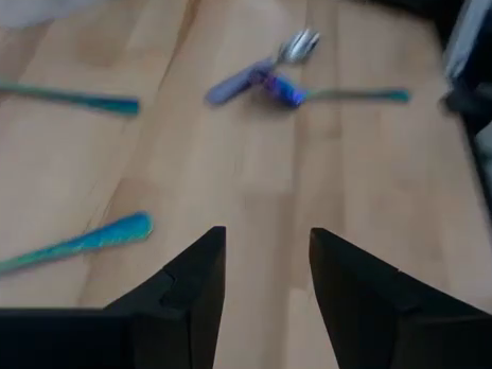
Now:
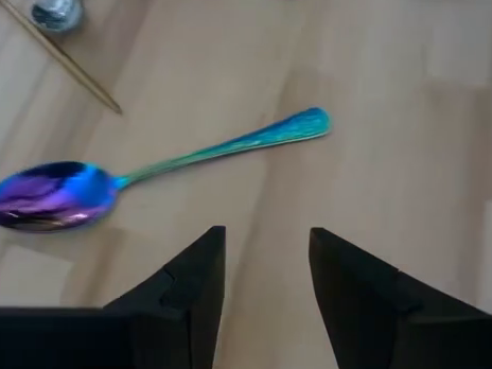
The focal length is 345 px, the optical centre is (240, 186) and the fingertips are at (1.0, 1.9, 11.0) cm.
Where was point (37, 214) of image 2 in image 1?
out of view
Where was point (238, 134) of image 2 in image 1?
[61, 239]
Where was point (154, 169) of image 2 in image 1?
out of view
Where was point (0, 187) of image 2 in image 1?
out of view
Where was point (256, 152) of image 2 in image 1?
[77, 256]
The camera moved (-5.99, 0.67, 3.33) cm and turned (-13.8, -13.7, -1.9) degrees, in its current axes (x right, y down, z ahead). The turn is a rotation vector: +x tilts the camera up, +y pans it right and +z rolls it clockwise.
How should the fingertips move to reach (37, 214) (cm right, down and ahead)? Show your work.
Same point in image 1: out of view, so can't triangulate
Depth ≈ 17.9 cm
Right of the camera ≈ -10.7 cm
Down from the camera ≈ 1.5 cm
Offset = (right, down, depth) - fingertips = (-10.7, 1.5, 17.9) - (1.0, 1.9, 11.0) = (-11.7, -0.4, 6.9) cm
Between the fingers? no
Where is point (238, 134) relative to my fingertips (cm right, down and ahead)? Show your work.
Same point in image 1: (61, 239)
Lens distortion: small
Corrected for the turn = (61, 239) rotated by (13.8, 13.7, 1.9) degrees = (157, 150)
Disparity in x = 157 - 238 = -81 px
Pixels from centre = 157 - 240 = -83 px
Depth = (focal length · move right - pixels from centre · move ahead) / disparity = (345 · (-5.99) - (-83) · 3.33) / (-81) = (-2066.55 - (-276.39)) / (-81) = -1790.16 / (-81) = 22.1 cm
Right of the camera = (x - centre x) · depth / focal length = (238 - 240) · 22.1 / 345 = -0.1 cm
Down from the camera = (y - centre y) · depth / focal length = (134 - 186) · 22.1 / 345 = -3.3 cm
Offset = (right, down, depth) - fingertips = (-0.1, -3.3, 22.1) - (1.0, 1.9, 11.0) = (-1.1, -5.2, 11.1) cm
Between the fingers? no
